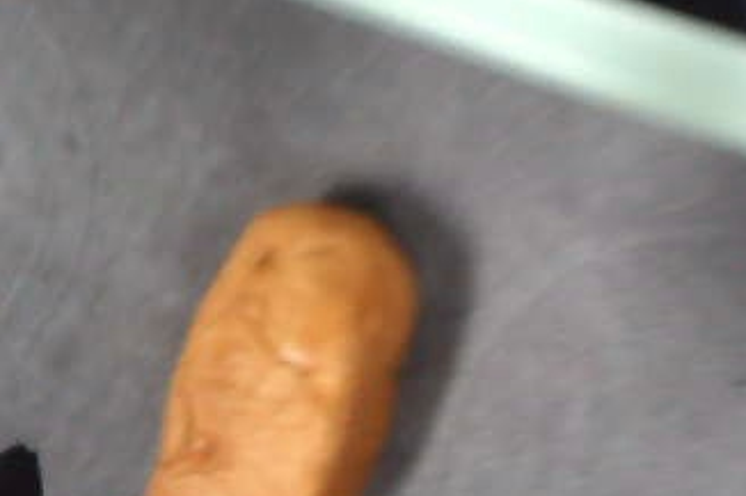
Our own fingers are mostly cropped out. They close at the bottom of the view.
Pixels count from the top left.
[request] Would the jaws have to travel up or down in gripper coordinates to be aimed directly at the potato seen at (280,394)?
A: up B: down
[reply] B
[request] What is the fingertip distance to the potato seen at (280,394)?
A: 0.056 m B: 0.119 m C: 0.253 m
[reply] B
